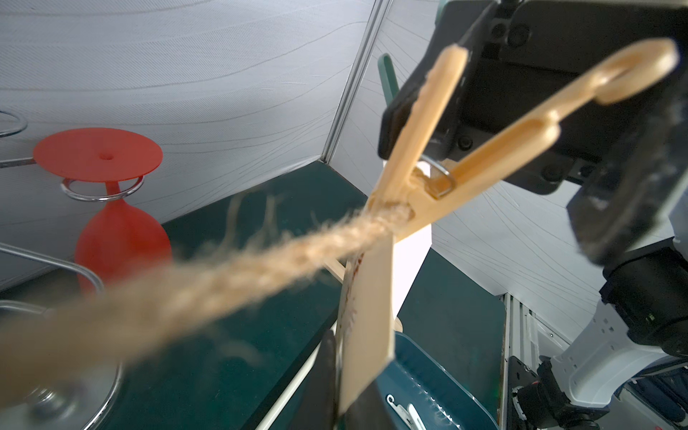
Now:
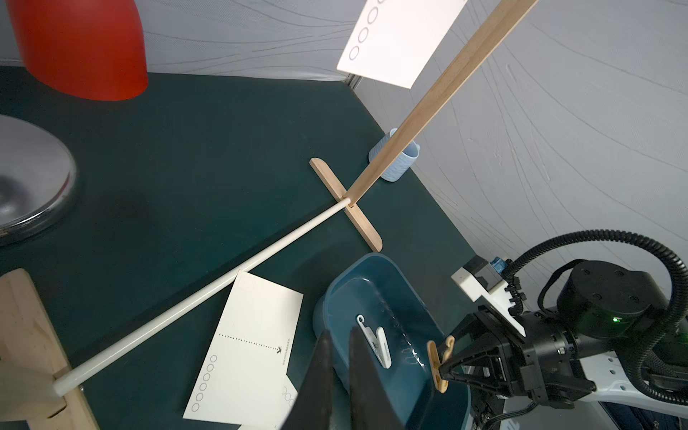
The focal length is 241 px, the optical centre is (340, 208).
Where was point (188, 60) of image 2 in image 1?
[187, 203]
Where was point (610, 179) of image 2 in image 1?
[568, 196]
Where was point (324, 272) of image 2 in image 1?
hidden
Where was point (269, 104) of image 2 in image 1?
[262, 212]
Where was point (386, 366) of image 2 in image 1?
out of view
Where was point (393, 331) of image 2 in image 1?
[423, 400]
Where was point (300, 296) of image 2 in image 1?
hidden
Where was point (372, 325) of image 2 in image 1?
[403, 402]
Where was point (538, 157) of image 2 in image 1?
[503, 190]
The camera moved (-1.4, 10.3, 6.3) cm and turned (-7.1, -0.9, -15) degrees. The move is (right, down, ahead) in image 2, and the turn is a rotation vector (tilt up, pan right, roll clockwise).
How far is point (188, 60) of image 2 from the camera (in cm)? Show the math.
Match in image 1: (187, 203)
Lens distortion: small, but non-square pixels can throw off triangulation
Estimated depth ~ 44.9 cm
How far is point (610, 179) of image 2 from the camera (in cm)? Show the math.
Match in image 1: (568, 196)
Lens distortion: small
Corrected for the turn = (568, 196) rotated by (7.1, 0.9, 15) degrees = (574, 227)
Disparity in y = 227 - 179 = 48 px
Pixels from centre = 227 - 208 = 19 px
Depth = (focal length * move down - pixels from centre * move ahead) / disparity = (241 * 10.3 - 19 * 6.3) / 48 = (2482.3 - 119.7) / 48 = 2362.6 / 48 = 49.2 cm
